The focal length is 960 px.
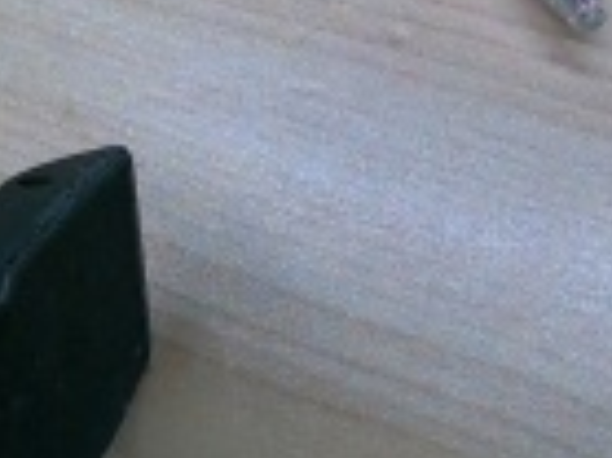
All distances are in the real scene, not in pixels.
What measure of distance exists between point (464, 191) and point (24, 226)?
0.052 m

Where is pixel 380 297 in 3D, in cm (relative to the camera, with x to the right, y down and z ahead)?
(0.9, 0.7, 10.5)

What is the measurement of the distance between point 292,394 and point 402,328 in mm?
13

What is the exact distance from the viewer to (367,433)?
0.100m

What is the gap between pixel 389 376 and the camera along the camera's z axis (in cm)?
10.2

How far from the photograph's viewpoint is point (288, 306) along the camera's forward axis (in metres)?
0.106

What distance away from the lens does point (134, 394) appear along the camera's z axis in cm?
10.5

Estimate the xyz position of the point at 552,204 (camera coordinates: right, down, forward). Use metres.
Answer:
(0.028, -0.003, 0.107)

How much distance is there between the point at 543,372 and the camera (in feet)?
0.328

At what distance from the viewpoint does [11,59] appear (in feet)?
0.407

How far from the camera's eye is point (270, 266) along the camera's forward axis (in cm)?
10.8

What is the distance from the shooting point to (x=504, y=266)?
0.105 metres

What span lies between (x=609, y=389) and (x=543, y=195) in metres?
0.023

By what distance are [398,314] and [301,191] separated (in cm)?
1.9

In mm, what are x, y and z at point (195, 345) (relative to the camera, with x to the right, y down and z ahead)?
(-11, 12, 106)

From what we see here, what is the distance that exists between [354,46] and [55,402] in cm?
6.1

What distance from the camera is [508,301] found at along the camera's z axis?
103mm

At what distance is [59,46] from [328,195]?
0.133 ft
